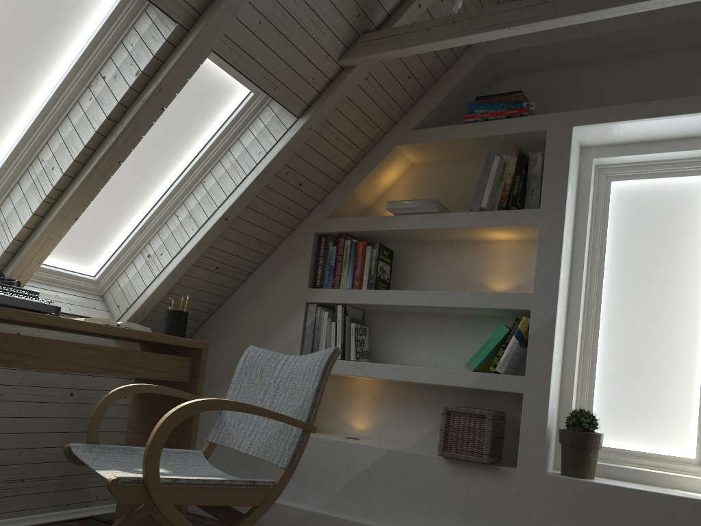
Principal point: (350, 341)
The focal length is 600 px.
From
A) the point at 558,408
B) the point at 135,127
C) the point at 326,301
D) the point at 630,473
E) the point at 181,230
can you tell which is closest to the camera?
the point at 135,127

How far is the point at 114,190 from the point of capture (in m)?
2.46

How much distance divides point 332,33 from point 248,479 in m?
1.58

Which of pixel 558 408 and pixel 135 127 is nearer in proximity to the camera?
pixel 135 127

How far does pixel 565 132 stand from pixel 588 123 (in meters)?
0.08

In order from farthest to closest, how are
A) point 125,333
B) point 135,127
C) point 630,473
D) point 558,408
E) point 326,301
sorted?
point 326,301 → point 558,408 → point 630,473 → point 125,333 → point 135,127

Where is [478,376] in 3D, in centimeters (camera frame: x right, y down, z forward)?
(51, 14, 237)

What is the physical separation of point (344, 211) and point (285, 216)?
0.29 meters

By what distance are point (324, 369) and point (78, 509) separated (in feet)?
5.44

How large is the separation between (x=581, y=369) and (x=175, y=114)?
1.91 m

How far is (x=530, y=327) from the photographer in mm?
2297

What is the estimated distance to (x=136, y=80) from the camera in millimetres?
1857

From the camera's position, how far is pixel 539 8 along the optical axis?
1871 millimetres

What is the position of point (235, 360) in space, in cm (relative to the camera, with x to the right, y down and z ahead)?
(-57, 10, 298)

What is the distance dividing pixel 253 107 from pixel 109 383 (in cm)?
136

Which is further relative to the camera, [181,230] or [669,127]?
[181,230]

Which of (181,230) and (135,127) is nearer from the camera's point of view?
(135,127)

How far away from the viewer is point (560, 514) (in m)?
2.17

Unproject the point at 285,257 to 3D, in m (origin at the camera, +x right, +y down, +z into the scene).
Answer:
(-0.32, -0.41, 2.90)

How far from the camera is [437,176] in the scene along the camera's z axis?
2788 mm

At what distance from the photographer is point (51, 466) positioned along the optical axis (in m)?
2.48

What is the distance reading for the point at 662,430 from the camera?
7.75ft

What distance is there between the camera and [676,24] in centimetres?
220
